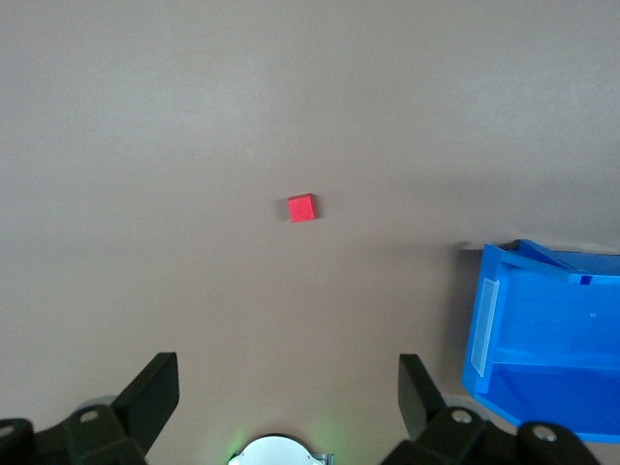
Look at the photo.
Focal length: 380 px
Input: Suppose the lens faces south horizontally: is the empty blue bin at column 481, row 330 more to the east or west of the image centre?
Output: west
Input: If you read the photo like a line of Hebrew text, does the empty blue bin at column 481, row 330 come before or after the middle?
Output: before
